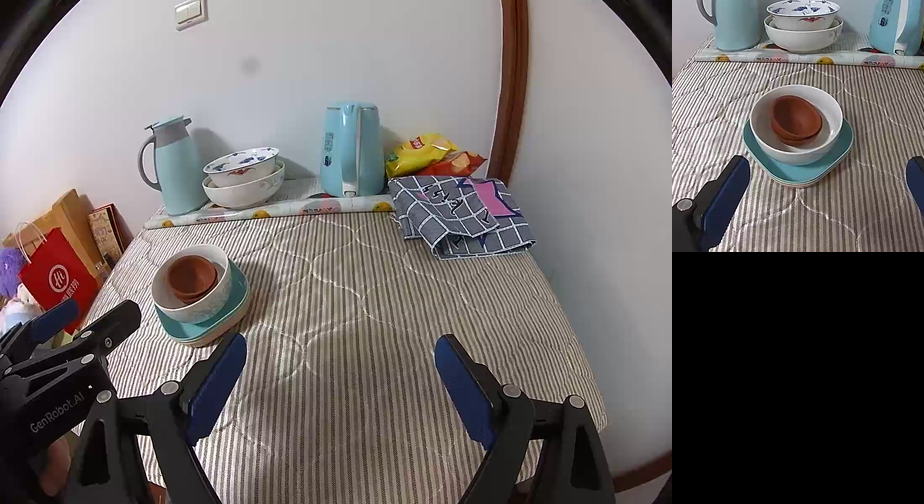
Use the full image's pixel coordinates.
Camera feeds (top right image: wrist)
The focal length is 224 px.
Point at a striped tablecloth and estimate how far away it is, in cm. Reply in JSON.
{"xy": [868, 227], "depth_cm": 24.8}
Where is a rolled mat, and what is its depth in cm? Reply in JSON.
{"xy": [813, 58], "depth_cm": 49.5}
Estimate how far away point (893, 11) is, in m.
0.484
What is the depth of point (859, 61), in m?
0.499
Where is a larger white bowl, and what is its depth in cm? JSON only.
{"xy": [802, 36], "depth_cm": 45.9}
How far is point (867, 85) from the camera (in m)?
0.463
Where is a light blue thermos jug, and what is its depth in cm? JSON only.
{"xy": [731, 4], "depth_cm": 45.6}
